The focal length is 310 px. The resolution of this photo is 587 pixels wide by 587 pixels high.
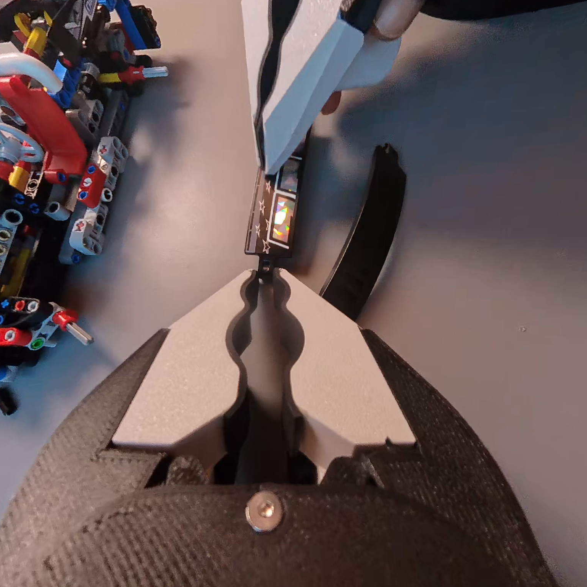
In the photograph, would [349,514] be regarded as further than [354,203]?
No

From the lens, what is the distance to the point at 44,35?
16.7 cm

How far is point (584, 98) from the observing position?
17.1 cm

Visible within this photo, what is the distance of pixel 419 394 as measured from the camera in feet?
0.255

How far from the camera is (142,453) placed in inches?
2.34

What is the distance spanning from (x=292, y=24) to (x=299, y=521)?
0.149 m

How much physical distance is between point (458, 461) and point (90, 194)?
0.192 meters

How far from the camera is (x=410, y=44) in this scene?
0.632 feet

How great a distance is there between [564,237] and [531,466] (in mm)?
100

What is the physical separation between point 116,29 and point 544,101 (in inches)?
9.61

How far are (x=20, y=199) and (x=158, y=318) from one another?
0.279 ft

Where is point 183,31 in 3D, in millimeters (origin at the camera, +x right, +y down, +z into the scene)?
(-79, -184, 216)

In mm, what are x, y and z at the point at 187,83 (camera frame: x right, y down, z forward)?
(-71, -138, 201)

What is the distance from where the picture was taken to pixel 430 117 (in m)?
0.176

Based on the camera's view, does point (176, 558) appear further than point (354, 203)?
No

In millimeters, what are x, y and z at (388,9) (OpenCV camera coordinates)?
(31, -96, 110)

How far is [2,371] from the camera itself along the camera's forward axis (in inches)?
5.41

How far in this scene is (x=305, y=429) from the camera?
0.227ft

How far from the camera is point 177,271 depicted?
0.531 ft

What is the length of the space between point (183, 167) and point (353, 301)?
0.423 ft
